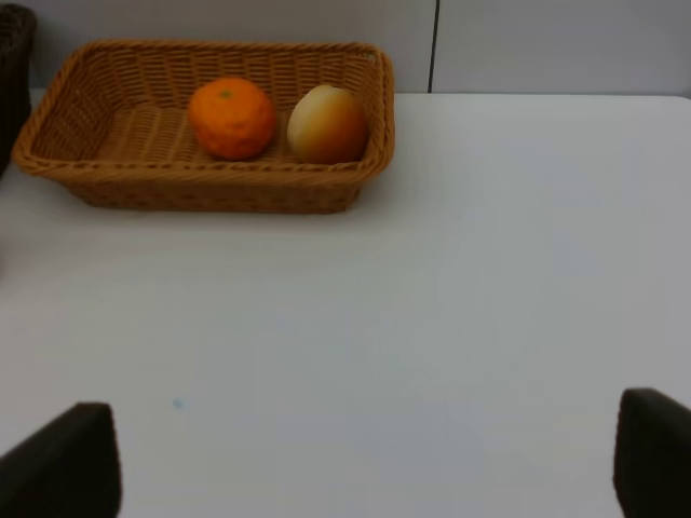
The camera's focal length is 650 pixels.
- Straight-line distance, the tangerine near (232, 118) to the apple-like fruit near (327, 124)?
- Approximately 3.5 inches.
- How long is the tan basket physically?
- Roughly 11.8 inches at its longest.
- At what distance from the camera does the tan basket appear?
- It's about 20.8 inches away.
